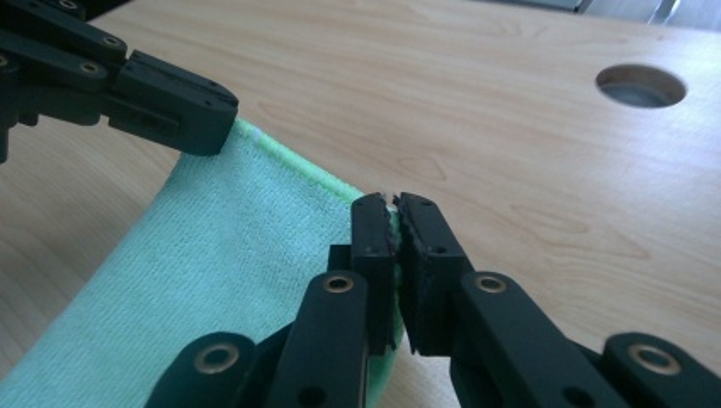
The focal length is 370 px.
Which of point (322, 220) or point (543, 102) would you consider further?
point (543, 102)

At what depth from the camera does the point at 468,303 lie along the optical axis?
0.07 metres

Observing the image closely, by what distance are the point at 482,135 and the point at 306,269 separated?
0.526 ft

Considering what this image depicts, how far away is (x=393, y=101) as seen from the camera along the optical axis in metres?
0.26

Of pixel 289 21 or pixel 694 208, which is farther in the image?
pixel 289 21

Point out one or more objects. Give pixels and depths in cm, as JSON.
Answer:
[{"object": "cloth", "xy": [211, 255], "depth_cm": 12.9}]

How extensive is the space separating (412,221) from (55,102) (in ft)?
0.38

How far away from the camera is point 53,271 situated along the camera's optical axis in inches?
7.98

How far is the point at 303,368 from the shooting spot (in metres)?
0.05

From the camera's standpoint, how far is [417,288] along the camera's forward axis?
0.255 feet

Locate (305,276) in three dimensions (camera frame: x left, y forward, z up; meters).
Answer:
(0.016, 0.109, -0.021)

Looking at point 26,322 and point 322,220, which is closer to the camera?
point 322,220

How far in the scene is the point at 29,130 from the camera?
30.0 centimetres

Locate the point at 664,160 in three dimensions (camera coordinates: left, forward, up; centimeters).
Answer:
(-16.3, 19.7, 2.3)

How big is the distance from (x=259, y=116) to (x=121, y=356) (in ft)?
0.63

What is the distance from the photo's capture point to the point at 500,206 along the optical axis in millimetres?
191

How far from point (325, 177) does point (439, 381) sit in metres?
0.09

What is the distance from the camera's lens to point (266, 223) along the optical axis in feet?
0.40
